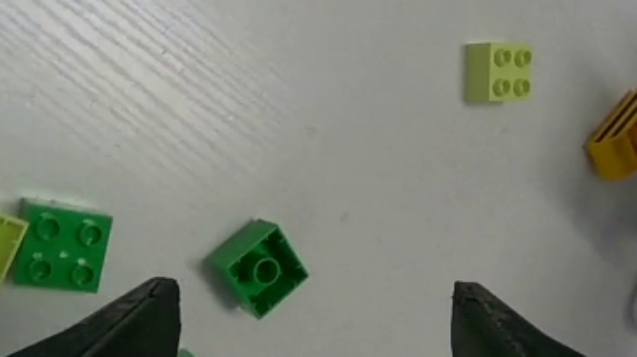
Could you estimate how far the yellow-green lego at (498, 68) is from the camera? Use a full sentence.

Measured from the camera, the yellow-green lego at (498, 68) is 37.2 cm away.

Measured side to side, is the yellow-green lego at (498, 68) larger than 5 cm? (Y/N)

N.

